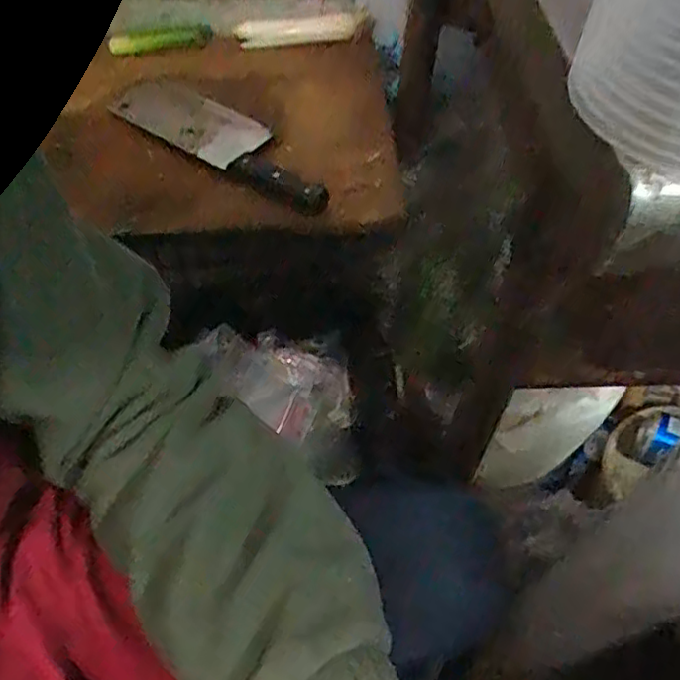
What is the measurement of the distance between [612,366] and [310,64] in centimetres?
48.9

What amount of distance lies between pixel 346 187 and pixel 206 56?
0.283 meters

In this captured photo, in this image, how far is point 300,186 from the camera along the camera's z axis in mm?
602

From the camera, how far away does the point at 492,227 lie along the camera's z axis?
710 mm

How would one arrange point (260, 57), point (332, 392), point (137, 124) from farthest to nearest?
point (260, 57)
point (137, 124)
point (332, 392)

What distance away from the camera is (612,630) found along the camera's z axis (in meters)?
0.726

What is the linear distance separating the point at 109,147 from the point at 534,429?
61.6 cm

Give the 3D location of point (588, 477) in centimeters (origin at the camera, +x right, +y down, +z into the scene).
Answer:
(33.1, 18.3, 85.5)

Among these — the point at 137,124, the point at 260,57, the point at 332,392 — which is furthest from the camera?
the point at 260,57

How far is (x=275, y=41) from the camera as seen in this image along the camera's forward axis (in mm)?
784

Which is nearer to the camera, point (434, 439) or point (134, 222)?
point (134, 222)

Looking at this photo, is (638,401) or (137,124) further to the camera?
(638,401)

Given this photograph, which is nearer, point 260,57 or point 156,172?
point 156,172

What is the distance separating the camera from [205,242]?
0.666 m

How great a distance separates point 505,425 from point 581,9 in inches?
25.46

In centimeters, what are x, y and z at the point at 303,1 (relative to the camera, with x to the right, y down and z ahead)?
(-4.4, -41.1, 78.0)

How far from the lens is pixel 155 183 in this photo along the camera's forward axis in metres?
0.685

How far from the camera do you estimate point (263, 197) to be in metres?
0.622

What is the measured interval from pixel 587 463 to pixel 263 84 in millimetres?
651

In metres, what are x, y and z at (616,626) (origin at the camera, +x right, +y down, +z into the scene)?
(0.310, 0.323, 0.721)

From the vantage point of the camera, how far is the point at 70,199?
2.333 feet

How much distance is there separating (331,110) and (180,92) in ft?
0.553

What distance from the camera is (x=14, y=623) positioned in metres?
0.385
